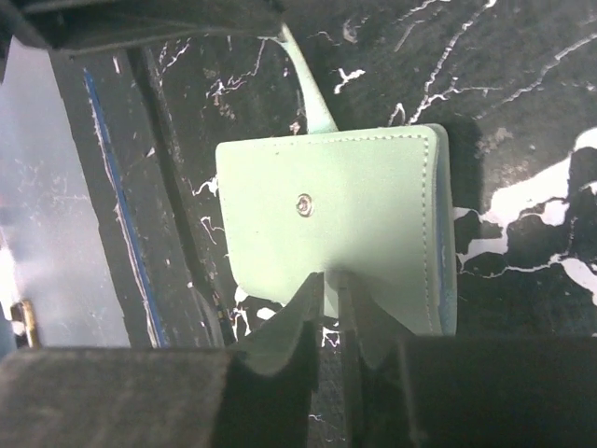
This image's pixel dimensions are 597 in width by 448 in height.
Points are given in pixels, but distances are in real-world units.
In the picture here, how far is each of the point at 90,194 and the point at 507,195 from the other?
0.349 meters

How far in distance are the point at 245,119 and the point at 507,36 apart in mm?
129

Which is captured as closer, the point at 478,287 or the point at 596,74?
the point at 596,74

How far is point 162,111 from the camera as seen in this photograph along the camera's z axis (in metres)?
0.269

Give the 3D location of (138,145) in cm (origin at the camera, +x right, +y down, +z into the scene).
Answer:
(-11.3, -5.6, 30.0)

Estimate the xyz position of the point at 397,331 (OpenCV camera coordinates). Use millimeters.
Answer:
(21, 23, 85)

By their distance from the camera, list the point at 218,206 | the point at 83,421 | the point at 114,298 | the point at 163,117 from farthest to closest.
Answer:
the point at 114,298
the point at 163,117
the point at 218,206
the point at 83,421

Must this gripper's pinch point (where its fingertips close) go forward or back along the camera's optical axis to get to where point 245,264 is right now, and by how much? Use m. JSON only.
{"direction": "forward", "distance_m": 0.035}

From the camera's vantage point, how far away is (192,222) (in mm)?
263

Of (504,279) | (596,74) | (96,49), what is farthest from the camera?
(96,49)

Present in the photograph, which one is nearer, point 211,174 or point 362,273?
point 362,273

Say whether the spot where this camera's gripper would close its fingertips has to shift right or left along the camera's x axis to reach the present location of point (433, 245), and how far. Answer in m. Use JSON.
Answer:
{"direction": "right", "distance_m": 0.036}

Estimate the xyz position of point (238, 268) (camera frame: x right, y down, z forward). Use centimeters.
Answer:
(-2.7, 2.0, 18.8)

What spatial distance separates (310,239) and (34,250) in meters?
0.499

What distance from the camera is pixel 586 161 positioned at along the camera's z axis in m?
0.107

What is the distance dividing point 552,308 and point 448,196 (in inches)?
1.89

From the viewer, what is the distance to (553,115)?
4.39 inches

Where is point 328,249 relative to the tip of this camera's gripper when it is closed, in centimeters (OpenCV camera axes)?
(0.5, -1.0, 0.1)

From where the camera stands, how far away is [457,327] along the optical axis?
14.3 cm

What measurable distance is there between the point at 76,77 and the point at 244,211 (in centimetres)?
26.5

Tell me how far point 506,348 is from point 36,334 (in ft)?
2.236

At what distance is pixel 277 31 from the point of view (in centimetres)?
15.2

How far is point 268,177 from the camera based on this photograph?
165 millimetres

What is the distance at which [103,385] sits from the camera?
0.109ft

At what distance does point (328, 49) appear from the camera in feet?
0.546

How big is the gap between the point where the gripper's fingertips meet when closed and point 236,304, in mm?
105
